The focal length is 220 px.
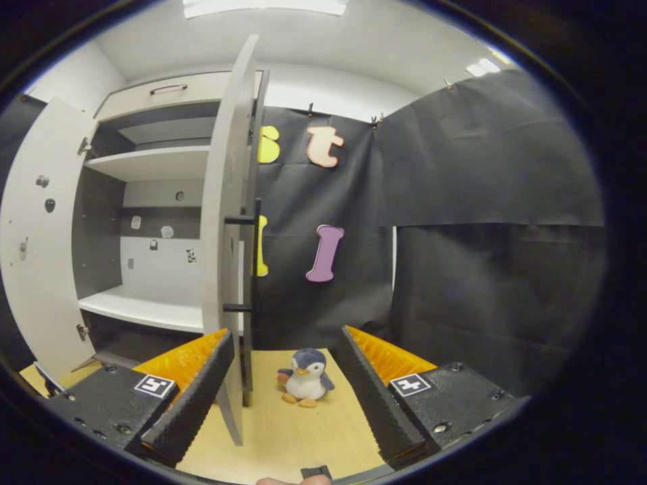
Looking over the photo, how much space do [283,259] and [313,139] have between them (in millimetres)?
736

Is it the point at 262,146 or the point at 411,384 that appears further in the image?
the point at 262,146

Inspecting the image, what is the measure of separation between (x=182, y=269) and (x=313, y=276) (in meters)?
0.610

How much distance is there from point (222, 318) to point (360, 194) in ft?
3.471

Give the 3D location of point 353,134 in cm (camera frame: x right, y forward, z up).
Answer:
(20.6, 111.6, 71.5)

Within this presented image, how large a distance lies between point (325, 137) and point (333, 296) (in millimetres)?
960

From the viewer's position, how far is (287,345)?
99.3cm

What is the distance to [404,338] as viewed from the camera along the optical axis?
0.800 meters

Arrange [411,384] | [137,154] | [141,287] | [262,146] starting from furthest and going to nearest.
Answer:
1. [262,146]
2. [141,287]
3. [137,154]
4. [411,384]

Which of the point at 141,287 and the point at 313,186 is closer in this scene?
the point at 141,287

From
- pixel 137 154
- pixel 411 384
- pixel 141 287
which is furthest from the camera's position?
pixel 141 287

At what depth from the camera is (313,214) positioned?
1.032 metres

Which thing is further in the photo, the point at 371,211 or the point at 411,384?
the point at 371,211

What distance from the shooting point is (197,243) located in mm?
623

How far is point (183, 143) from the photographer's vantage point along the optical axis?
576mm

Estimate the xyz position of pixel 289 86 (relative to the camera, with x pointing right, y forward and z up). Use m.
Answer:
(-0.156, 1.083, 1.204)

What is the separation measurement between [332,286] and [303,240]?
0.988 feet

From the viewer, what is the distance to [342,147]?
3.584ft

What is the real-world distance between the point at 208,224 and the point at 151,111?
57.0 centimetres

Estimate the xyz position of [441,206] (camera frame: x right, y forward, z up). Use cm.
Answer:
(44.2, 69.9, 14.8)

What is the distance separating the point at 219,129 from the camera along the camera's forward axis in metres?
0.158

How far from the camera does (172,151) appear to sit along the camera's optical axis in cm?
36.1

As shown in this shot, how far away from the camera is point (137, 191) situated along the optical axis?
1.753 feet
